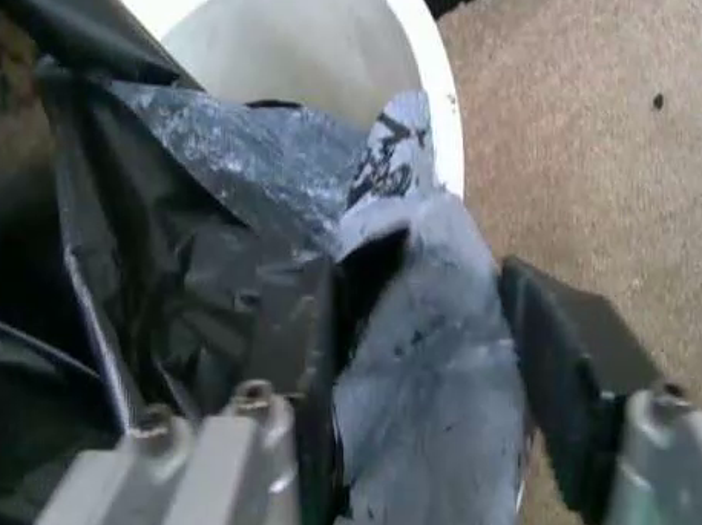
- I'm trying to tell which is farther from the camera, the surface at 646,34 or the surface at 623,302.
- the surface at 646,34
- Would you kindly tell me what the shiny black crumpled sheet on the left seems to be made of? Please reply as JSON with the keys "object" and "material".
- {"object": "shiny black crumpled sheet", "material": "plastic"}
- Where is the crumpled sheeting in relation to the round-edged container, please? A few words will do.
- Draped over its rim
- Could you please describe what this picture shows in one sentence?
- A gripper's jaws are positioned around crumpled black and greyish plastic-like sheeting draped over the rim of a white, round-edged container on a tan, speckled surface.
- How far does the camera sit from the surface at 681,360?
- approximately 34.3 centimetres
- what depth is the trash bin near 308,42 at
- approximately 28.1 centimetres
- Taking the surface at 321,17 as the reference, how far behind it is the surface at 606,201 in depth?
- approximately 14.8 centimetres
